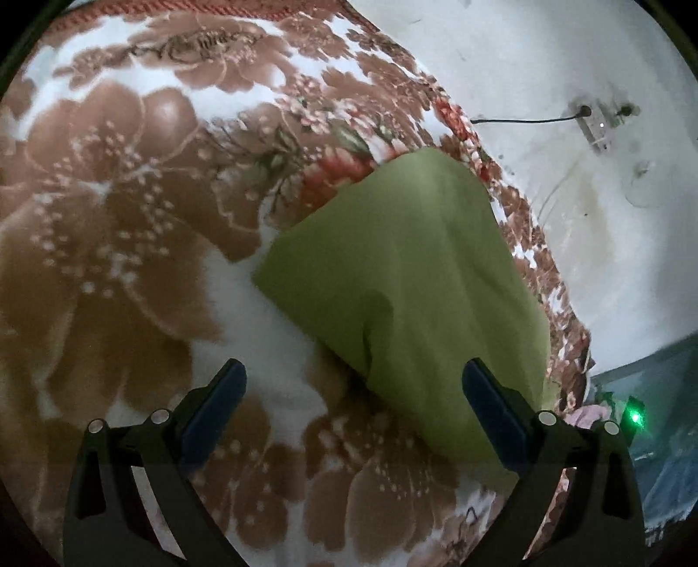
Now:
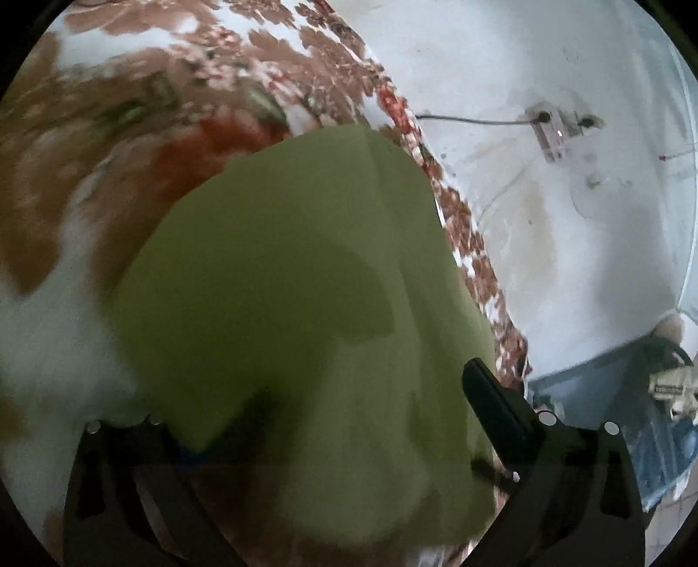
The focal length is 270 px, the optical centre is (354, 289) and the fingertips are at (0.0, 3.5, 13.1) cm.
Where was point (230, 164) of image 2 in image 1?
[342, 189]
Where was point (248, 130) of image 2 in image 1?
[347, 164]
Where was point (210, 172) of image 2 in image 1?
[331, 195]
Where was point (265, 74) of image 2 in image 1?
[345, 112]
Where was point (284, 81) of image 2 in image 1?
[360, 116]
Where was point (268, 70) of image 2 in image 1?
[346, 108]
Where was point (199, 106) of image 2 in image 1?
[313, 149]
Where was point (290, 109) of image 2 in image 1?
[370, 140]
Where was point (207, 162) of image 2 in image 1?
[329, 189]
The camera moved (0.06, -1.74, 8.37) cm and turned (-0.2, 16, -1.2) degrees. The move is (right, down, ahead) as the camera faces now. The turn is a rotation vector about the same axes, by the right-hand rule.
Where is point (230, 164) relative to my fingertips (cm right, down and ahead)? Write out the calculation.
Match in image 1: (342, 189)
Lens distortion: too large to triangulate
Estimated depth ≈ 12.7 cm
Right of the camera ≈ -6.9 cm
Down from the camera ≈ -7.0 cm
From the fingertips = (right, down, depth) - fingertips = (-6.9, -7.0, 12.7) - (0.0, 3.5, 13.1) = (-6.9, -10.5, -0.4) cm
Between the fingers? no
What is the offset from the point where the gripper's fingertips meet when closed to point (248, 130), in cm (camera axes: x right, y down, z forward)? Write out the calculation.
Match in image 1: (347, 164)
Lens distortion: too large to triangulate
Estimated depth ≈ 14.6 cm
Right of the camera ≈ -7.1 cm
Down from the camera ≈ -10.6 cm
From the fingertips = (right, down, depth) - fingertips = (-7.1, -10.6, 14.6) - (0.0, 3.5, 13.1) = (-7.1, -14.1, 1.5) cm
Between the fingers? no
